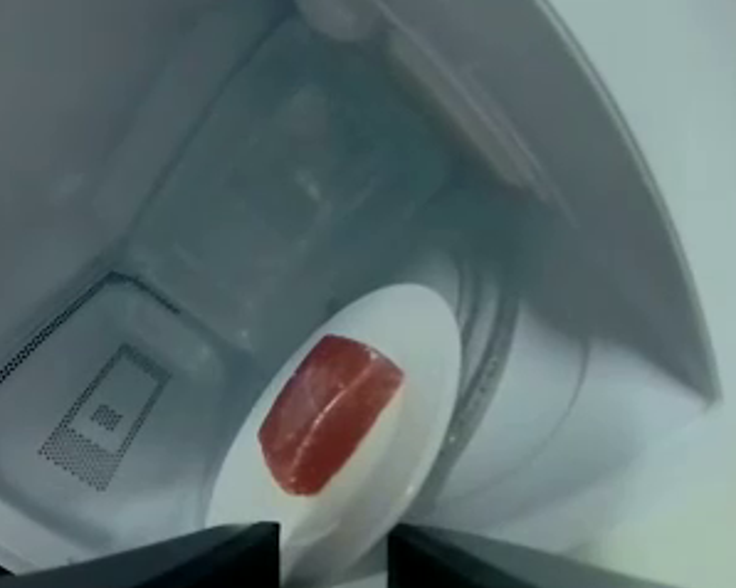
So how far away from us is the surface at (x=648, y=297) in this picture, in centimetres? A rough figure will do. The depth is 7 centimetres.
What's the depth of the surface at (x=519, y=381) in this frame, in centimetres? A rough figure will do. Somewhere near 12 centimetres.
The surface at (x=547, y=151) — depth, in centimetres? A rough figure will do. Roughly 8 centimetres from the viewpoint.
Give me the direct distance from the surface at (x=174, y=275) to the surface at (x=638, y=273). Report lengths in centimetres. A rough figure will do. Around 38 centimetres.
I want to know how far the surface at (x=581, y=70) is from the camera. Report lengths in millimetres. Maybe 39 millimetres.
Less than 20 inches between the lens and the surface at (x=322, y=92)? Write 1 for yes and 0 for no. 1
